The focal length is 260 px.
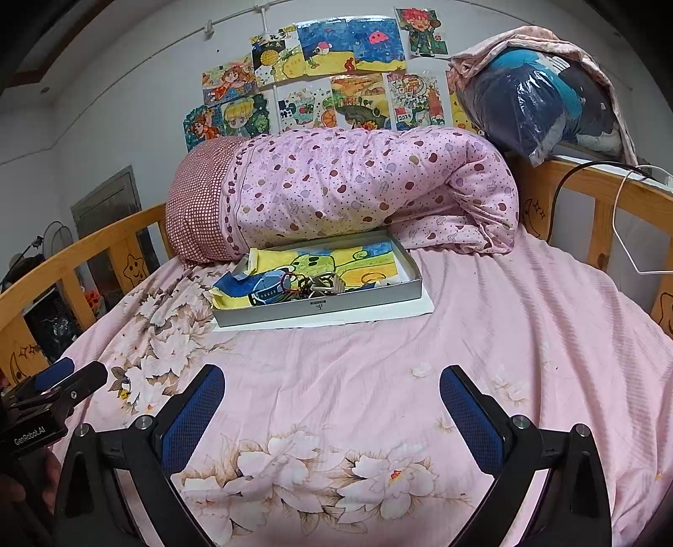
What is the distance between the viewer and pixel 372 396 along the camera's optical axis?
24.8cm

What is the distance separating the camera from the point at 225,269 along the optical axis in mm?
638

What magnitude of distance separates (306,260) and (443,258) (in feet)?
0.974

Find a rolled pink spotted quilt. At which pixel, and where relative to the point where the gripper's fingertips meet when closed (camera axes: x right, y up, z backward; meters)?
(358,194), offset (0.051, 0.231, -0.353)

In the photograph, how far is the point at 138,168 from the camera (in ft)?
3.691

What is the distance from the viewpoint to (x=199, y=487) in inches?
6.47

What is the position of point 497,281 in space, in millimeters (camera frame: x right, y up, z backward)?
(270, 19, -360)

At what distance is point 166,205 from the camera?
63.0cm

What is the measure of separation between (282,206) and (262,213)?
48mm

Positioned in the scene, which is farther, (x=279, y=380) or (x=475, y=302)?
(x=475, y=302)

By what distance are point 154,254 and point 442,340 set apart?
1.888m

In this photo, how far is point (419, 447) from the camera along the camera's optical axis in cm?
18.3

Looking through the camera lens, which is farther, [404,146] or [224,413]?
[404,146]

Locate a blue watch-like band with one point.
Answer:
(268,289)

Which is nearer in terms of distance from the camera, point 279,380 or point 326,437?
point 326,437

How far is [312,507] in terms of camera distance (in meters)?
0.152

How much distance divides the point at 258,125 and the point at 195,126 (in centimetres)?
37.1

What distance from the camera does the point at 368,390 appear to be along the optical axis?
10.06 inches

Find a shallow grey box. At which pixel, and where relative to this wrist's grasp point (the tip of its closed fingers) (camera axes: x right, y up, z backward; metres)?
(319, 305), offset (-0.020, 0.018, -0.262)

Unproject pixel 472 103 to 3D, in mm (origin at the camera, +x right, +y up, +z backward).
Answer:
(373, 502, -471)
